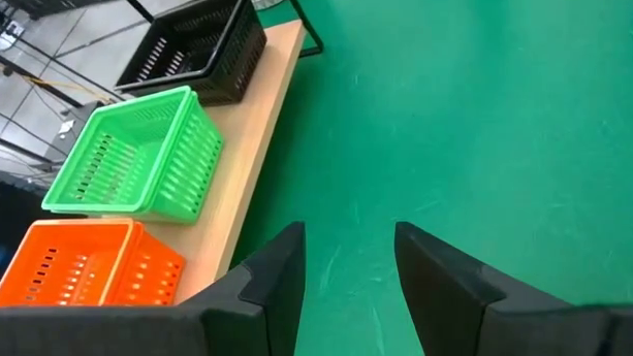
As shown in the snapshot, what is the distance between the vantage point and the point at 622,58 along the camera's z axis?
235 mm

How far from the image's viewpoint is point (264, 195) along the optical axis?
1.099ft

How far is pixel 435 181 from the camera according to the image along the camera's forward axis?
0.848 feet

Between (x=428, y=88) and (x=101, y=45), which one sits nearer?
(x=428, y=88)

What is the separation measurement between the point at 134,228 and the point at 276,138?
0.582 feet

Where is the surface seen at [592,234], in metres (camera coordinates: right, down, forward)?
(0.165, 0.034, 0.196)

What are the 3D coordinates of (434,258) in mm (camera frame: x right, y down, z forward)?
(27, 18, 76)

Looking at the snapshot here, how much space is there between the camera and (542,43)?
270 mm

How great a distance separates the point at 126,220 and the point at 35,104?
3.899 m

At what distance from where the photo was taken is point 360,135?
12.37 inches

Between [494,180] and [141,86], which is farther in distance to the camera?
[141,86]

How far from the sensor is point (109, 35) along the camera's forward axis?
3.274 meters

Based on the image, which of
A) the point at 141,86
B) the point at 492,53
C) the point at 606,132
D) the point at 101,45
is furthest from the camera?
the point at 101,45

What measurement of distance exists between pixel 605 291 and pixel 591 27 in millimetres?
203

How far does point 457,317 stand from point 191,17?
418mm

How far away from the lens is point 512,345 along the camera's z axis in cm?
5.0

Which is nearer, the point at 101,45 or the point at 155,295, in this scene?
the point at 155,295

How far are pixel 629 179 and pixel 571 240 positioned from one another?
0.052 m

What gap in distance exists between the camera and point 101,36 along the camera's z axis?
10.950 ft

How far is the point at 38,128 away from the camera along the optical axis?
2.845 meters

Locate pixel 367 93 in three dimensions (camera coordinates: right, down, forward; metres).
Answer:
(0.051, -0.085, 0.335)

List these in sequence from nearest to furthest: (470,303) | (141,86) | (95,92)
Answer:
1. (470,303)
2. (141,86)
3. (95,92)

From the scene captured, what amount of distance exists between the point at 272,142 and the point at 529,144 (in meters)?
0.239
